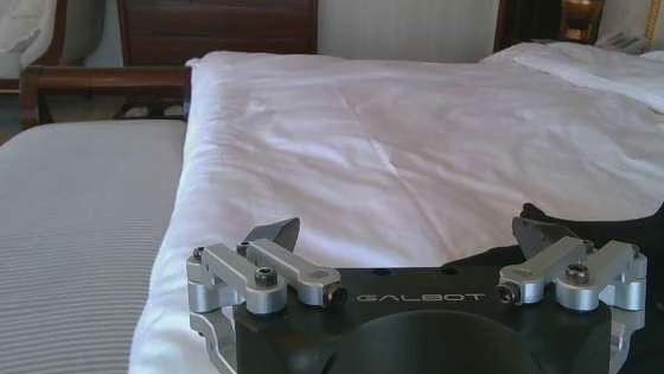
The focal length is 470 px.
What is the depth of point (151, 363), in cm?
36.6
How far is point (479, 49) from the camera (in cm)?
390.1
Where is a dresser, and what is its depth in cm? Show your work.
Position in the image: (183, 12)
Edge pixels: (120, 14), (316, 10)
Apparent span = √((316 - 120)² + (14 - 10)²) = 196 px
Real span ≈ 112.8 cm
Distance = focal length × real span / apparent span = 470 × 112.8 / 196 = 270.5 cm
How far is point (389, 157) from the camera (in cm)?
74.0
